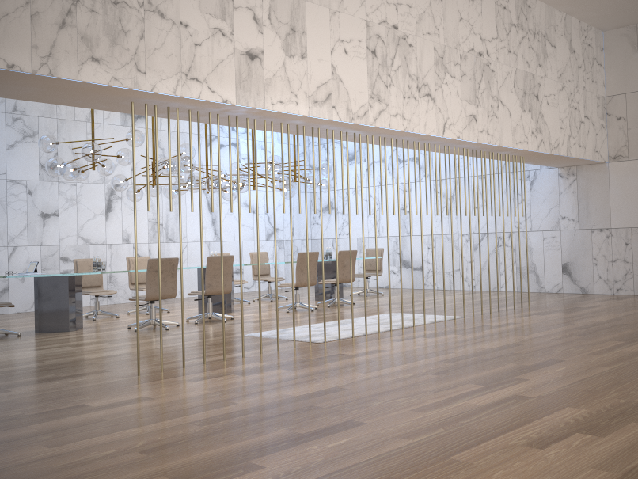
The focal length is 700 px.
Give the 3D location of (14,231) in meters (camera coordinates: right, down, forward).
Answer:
(-5.71, -0.15, 13.19)

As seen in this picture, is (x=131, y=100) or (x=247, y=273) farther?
(x=247, y=273)

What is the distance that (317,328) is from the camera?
912 cm

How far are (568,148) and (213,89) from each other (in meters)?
7.58

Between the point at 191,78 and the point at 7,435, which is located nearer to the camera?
the point at 7,435

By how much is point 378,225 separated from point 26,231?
26.2 feet

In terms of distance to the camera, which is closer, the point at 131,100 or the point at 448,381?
the point at 448,381

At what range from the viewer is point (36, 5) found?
540 centimetres

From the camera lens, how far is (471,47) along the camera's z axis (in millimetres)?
9890

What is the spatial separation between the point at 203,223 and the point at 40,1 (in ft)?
36.1

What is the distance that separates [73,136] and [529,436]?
12.2m

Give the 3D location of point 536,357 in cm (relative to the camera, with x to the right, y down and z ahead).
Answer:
(204, 110, 659)

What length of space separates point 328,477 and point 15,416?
2.60 m

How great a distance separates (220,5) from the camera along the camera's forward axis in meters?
6.69

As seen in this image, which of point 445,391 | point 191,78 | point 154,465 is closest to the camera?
point 154,465

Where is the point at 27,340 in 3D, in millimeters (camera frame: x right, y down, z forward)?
(-3759, 1294, 9091)

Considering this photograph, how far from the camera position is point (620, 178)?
1309cm

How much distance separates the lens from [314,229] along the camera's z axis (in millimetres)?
18732

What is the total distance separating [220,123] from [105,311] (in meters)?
5.42

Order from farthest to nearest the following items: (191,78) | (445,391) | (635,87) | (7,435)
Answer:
(635,87) → (191,78) → (445,391) → (7,435)

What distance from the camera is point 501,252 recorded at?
1486 centimetres

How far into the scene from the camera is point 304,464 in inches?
142

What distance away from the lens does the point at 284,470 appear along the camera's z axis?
352 cm
